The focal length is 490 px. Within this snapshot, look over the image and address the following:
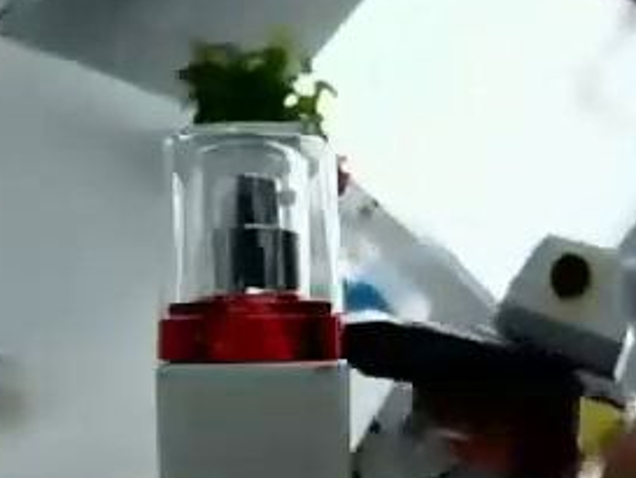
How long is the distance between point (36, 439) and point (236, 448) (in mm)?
270

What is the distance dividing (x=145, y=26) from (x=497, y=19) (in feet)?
6.477

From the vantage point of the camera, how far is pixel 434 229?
91.56 inches

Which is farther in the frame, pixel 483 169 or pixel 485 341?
pixel 483 169

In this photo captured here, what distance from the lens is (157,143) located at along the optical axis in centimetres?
106.8

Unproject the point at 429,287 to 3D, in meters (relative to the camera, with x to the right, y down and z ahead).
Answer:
(0.517, 0.214, 2.227)

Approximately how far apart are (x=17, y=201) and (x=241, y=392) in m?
0.517

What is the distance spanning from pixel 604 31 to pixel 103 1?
2.894 m

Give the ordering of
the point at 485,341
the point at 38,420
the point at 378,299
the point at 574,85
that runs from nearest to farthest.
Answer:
the point at 485,341 < the point at 38,420 < the point at 378,299 < the point at 574,85

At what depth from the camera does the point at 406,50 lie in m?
2.370

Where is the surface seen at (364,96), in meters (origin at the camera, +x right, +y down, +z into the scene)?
(0.249, -0.716, 2.422)

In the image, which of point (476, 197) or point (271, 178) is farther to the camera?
point (476, 197)

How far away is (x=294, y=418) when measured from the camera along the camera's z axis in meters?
0.089

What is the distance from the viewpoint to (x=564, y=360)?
0.772 feet

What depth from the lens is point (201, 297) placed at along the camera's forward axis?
0.096 meters

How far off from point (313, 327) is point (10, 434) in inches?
10.98

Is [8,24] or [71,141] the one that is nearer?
[71,141]

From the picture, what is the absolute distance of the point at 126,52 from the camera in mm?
2688

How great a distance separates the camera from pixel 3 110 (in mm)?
654

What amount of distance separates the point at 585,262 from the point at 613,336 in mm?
41

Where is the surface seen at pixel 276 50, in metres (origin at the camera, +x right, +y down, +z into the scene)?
(-0.082, -0.430, 1.064)

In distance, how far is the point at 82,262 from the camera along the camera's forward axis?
1.601 feet

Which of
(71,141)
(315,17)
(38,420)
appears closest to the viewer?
(38,420)
